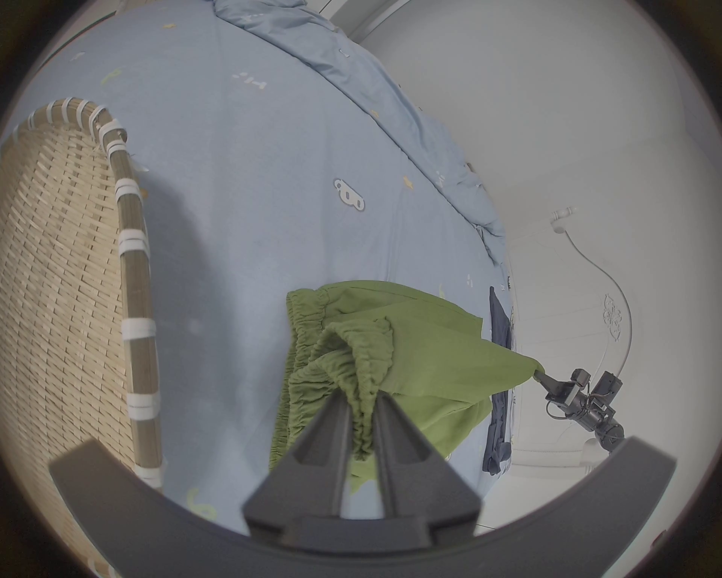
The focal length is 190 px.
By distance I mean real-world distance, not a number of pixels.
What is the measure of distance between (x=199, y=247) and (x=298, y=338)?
0.341ft

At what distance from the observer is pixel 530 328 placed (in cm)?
80.6

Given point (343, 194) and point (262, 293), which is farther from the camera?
point (343, 194)

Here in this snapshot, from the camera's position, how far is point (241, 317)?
0.425 ft

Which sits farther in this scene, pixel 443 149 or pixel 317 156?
pixel 443 149

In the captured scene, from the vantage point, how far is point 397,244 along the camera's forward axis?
283 mm

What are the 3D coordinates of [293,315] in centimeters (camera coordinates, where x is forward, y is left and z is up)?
(15.3, 5.6, -2.2)

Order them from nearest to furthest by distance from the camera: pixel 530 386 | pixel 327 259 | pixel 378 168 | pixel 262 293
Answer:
pixel 262 293 → pixel 327 259 → pixel 378 168 → pixel 530 386

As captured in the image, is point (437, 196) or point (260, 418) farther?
point (437, 196)

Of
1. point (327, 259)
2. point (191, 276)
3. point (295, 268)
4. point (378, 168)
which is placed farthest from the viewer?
point (378, 168)

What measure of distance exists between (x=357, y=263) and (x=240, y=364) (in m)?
0.153

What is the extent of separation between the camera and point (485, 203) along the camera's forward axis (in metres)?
0.644

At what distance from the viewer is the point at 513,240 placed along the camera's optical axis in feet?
3.488

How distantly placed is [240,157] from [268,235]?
0.088m

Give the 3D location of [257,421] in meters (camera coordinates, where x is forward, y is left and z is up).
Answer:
(0.117, 0.079, -0.099)

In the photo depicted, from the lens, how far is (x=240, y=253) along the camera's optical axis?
13.7 cm

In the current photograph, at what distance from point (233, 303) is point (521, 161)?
6.323 feet

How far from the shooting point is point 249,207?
0.148 m

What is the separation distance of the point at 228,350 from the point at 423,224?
0.367 meters

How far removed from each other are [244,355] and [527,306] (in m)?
1.241

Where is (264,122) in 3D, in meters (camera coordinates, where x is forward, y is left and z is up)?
(0.168, 0.114, 0.194)

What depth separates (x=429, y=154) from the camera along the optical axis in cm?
43.6

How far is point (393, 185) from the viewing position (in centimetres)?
31.8
